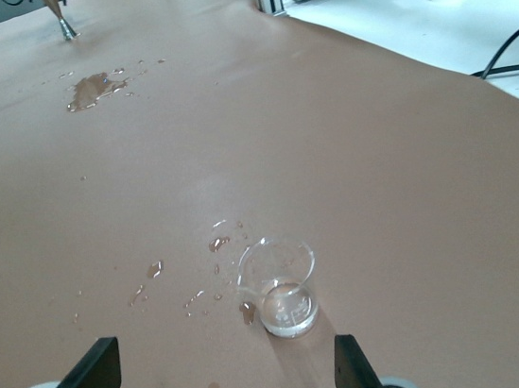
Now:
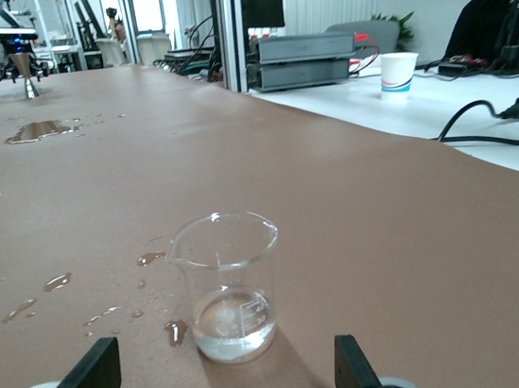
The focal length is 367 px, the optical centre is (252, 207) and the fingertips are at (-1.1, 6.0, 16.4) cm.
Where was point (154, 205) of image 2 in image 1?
[213, 184]
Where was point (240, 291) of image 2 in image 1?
[289, 281]
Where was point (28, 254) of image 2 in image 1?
[127, 242]
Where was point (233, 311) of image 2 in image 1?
[285, 304]
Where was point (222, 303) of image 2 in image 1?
[277, 291]
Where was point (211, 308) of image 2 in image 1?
[269, 295]
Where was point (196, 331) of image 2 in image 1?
[261, 316]
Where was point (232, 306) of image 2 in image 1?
[283, 292]
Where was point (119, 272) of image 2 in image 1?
[198, 258]
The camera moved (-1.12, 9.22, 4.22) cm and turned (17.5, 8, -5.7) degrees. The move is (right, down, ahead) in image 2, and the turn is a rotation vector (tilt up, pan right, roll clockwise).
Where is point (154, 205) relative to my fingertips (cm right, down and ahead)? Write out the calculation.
Match in image 1: (213, 184)
Lens distortion: small
With the camera's turn undone = (213, 184) rotated by (-17.5, -8, 5.7) degrees = (155, 292)
Parallax in y = 292 - 205 = 87 px
Pixels from centre = 292 - 207 = 85 px
Depth = (focal length * move down - pixels from centre * move ahead) / parallax = (367 * 9.22 - 85 * 4.22) / 87 = (3383.74 - 358.7) / 87 = 3025.04 / 87 = 34.8 cm
Right of the camera = (x - centre x) * depth / focal length = (154 - 252) * 34.8 / 367 = -9.3 cm
Down from the camera = (y - centre y) * depth / focal length = (205 - 207) * 34.8 / 367 = -0.2 cm
From the fingertips = (right, down, depth) - fingertips = (-9.3, -0.2, 34.8) - (-1.1, 6.0, 16.4) = (-8.2, -6.2, 18.4) cm
Between the fingers? no
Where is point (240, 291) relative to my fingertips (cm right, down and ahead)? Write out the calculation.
Match in image 1: (289, 281)
Lens distortion: small
With the camera's turn undone = (289, 281) rotated by (-17.5, -8, 5.7) degrees = (224, 410)
Parallax in y = 410 - 291 = 119 px
Pixels from centre = 410 - 207 = 203 px
Depth = (focal length * move down - pixels from centre * move ahead) / parallax = (367 * 9.22 - 203 * 4.22) / 119 = (3383.74 - 856.66) / 119 = 2527.08 / 119 = 21.2 cm
Right of the camera = (x - centre x) * depth / focal length = (240 - 252) * 21.2 / 367 = -0.7 cm
Down from the camera = (y - centre y) * depth / focal length = (291 - 207) * 21.2 / 367 = 4.9 cm
From the fingertips = (right, down, depth) - fingertips = (-0.7, 4.9, 21.2) - (-1.1, 6.0, 16.4) = (0.4, -1.1, 4.8) cm
Between the fingers? no
